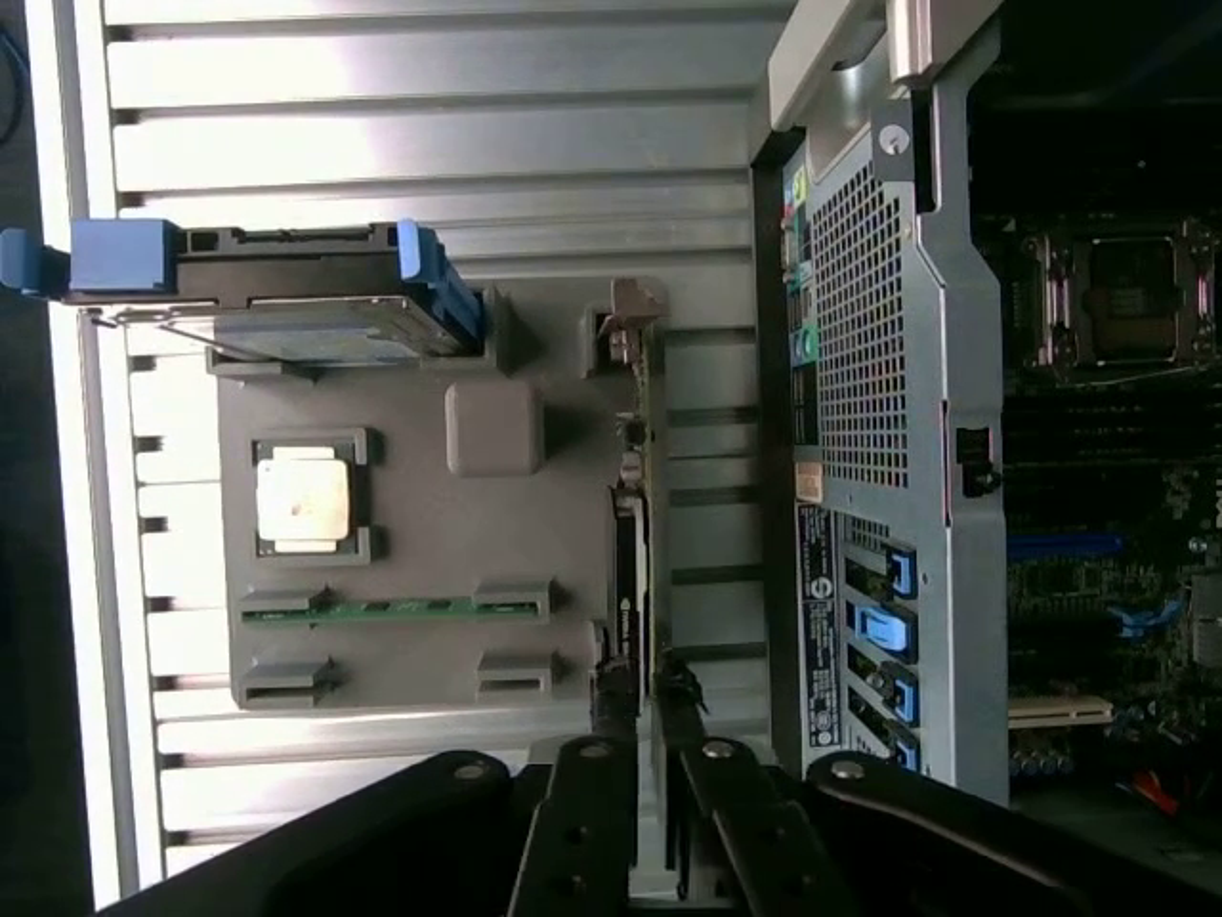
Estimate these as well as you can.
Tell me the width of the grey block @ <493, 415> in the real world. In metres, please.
roughly 0.029 metres
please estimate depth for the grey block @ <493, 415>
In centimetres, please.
Maybe 22.9 centimetres.
